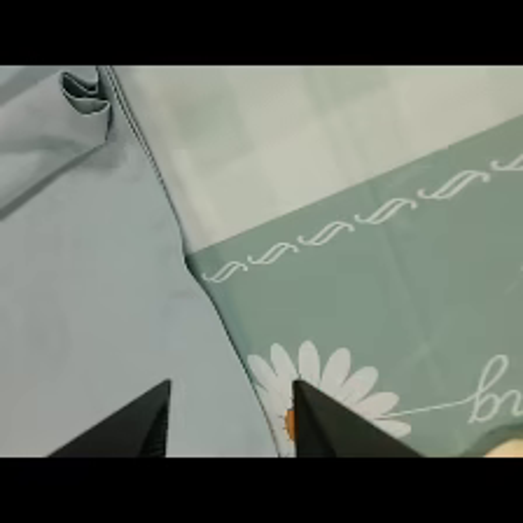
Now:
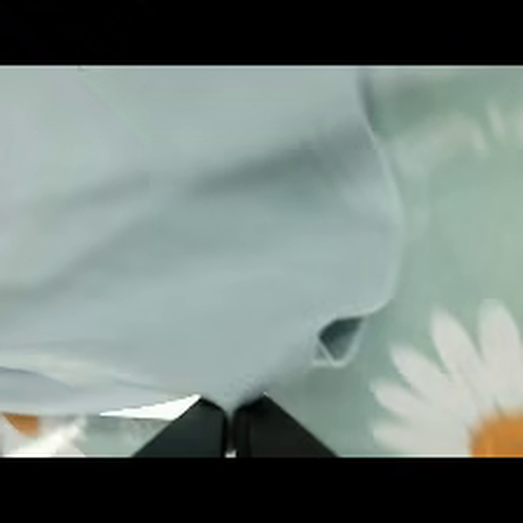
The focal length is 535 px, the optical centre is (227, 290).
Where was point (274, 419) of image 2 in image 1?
on the gripper
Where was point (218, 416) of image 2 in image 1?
on the gripper
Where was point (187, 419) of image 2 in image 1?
on the gripper
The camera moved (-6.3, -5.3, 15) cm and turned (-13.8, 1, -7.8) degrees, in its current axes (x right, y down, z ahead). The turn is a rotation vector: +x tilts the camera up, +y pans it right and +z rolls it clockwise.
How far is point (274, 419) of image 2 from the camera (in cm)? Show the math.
Match in image 1: it moves with the camera, so can't triangulate
Depth by eye ≈ 15.6 cm
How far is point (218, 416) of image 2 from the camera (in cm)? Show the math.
Match in image 1: it moves with the camera, so can't triangulate
Depth by eye ≈ 15.8 cm
